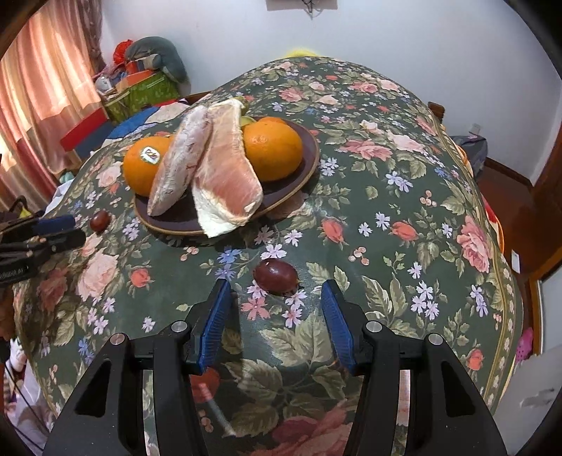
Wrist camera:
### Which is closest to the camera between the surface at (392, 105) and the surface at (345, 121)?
The surface at (345, 121).

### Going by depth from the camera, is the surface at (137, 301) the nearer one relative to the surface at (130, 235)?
Yes.

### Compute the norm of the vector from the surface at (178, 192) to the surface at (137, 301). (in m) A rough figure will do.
0.09 m.

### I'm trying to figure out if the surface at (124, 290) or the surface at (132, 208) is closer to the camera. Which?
The surface at (124, 290).

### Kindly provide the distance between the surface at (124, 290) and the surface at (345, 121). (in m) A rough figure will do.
0.32 m.

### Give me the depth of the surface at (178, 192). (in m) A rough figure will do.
0.15 m.

